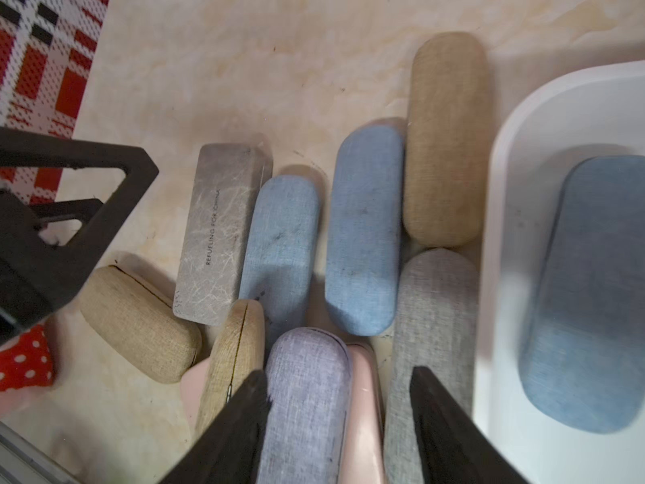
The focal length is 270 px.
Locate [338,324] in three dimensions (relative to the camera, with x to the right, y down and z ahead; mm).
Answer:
(13, 62, 217)

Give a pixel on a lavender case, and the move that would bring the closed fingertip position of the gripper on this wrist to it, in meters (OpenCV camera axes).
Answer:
(306, 397), offset (-0.015, 0.045, 0.083)

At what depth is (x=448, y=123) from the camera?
208 mm

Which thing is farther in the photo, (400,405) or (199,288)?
(199,288)

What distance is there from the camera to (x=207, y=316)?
0.25m

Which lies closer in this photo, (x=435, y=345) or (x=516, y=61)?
(x=435, y=345)

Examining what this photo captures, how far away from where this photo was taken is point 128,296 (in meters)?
0.29

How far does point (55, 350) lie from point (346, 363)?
1.327 ft

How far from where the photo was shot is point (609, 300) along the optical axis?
150 mm

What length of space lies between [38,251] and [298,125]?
0.23 metres

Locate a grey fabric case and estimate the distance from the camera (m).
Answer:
(429,318), 0.188 m

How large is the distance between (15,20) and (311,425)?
23.62 inches

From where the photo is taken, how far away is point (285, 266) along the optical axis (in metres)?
0.24

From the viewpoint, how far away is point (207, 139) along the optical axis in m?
0.33

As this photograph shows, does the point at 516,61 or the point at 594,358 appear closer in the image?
the point at 594,358

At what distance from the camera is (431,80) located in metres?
0.22

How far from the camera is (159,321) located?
0.27 meters

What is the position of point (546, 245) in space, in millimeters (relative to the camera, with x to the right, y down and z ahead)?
(166, 3, 193)

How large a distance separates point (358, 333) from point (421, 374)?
0.414 feet
